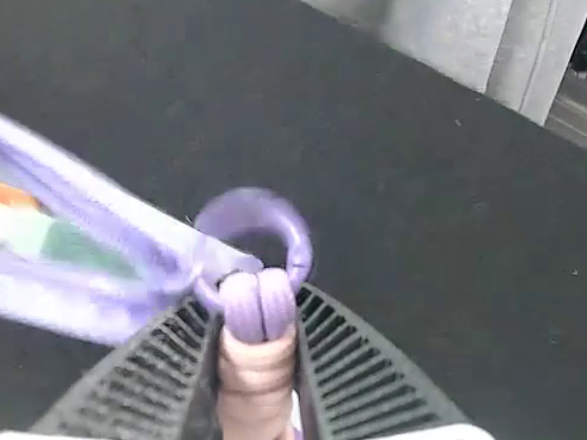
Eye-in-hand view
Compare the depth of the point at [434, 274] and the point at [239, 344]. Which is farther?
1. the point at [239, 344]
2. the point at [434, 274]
2
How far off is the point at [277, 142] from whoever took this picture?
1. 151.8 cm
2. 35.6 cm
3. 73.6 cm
2
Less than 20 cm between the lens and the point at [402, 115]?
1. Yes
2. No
2
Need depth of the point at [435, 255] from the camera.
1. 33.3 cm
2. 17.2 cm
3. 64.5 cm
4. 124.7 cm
1
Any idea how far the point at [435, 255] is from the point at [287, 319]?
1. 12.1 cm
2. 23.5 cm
2
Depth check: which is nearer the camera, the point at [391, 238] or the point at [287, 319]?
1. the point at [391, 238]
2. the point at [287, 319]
2
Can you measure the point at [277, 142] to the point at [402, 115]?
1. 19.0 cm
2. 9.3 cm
2
